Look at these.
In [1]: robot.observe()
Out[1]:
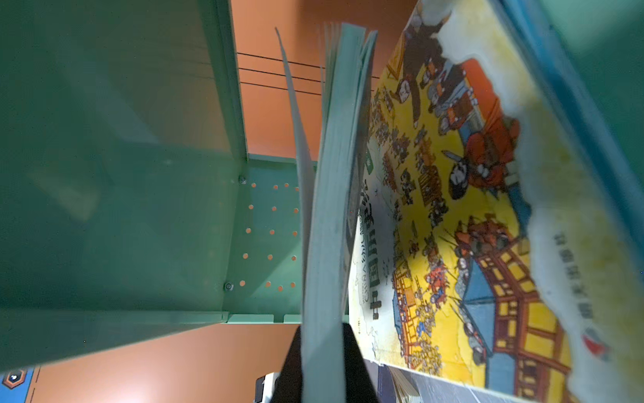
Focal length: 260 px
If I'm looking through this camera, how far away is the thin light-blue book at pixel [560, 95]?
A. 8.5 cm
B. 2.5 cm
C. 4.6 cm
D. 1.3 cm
A
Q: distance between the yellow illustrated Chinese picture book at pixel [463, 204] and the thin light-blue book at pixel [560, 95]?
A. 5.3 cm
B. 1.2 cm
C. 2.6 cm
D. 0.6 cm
A
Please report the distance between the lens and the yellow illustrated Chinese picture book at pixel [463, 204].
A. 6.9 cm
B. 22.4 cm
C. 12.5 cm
C
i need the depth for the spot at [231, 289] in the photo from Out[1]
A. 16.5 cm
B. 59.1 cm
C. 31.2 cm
C
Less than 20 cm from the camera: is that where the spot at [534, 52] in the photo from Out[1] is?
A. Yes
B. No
A
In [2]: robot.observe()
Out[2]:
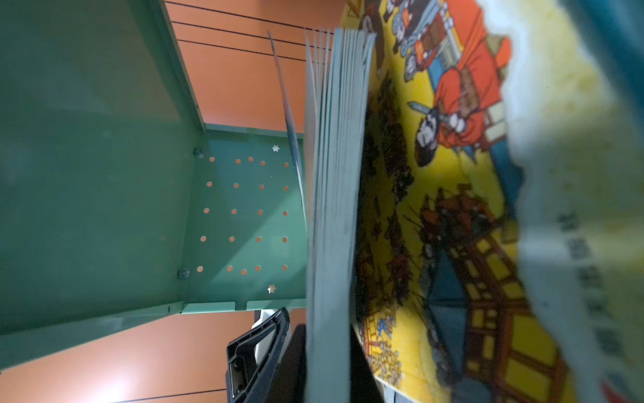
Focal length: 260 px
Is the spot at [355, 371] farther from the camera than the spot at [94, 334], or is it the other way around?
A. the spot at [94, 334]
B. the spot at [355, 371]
A
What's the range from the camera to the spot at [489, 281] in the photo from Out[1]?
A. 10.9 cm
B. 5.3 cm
A
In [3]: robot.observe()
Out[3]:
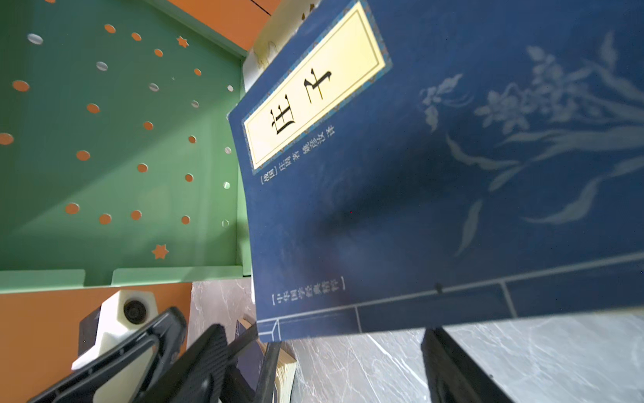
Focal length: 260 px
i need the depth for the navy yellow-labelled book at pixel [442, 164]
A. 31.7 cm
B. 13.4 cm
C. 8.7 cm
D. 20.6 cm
C
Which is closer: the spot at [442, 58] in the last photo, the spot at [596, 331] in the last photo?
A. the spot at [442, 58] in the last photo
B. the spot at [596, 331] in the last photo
A
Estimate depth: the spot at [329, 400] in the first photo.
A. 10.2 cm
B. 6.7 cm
B
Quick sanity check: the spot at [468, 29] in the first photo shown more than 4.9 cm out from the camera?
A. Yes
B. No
A
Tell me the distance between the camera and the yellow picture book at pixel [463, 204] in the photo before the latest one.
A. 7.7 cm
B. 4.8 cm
A
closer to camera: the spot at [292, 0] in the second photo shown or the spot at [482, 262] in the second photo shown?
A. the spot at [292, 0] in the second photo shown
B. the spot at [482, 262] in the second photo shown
B
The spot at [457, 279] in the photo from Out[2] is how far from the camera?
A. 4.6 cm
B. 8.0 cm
B
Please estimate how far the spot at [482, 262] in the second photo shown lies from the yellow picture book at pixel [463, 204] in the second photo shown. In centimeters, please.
1.6 cm.
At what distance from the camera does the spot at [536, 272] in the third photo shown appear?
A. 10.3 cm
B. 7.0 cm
B
